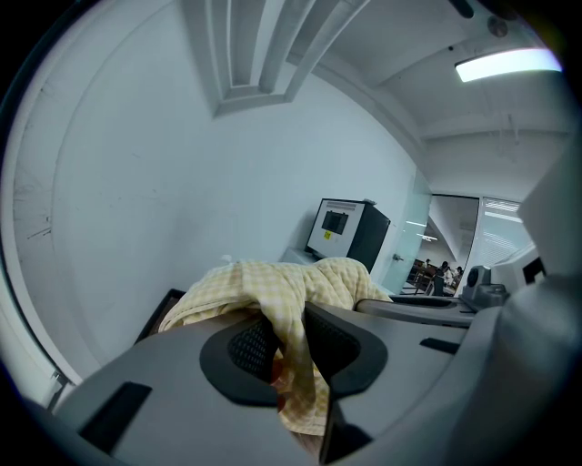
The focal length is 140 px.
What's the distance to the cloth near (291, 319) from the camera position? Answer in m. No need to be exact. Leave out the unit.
0.08
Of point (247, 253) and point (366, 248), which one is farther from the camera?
point (247, 253)
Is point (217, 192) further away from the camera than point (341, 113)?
no
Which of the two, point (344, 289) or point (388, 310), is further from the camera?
point (344, 289)
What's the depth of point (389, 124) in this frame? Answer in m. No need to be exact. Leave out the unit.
1.32
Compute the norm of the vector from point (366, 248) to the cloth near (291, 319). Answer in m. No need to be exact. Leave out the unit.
0.88
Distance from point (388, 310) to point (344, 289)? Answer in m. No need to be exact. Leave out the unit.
0.04
